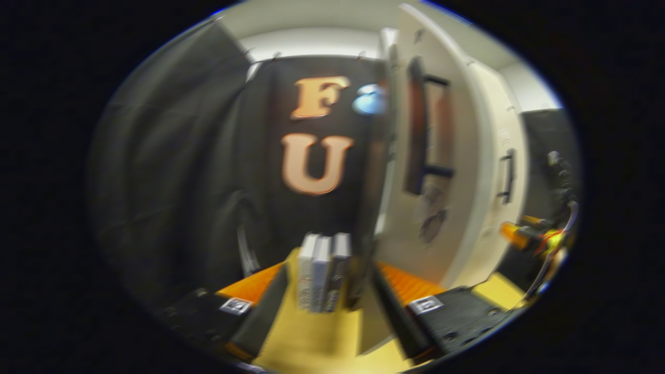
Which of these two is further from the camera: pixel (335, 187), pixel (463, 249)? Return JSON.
{"estimate": "pixel (335, 187)"}
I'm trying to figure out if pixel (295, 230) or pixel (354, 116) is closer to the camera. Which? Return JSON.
{"estimate": "pixel (354, 116)"}
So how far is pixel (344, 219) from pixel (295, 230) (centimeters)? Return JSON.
{"estimate_cm": 26.6}
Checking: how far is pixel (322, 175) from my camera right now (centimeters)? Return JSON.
{"estimate_cm": 75.8}
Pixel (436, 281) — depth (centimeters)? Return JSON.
{"estimate_cm": 9.5}
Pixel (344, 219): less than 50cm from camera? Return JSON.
{"estimate": false}
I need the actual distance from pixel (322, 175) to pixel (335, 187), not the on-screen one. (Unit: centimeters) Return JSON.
{"estimate_cm": 9.0}
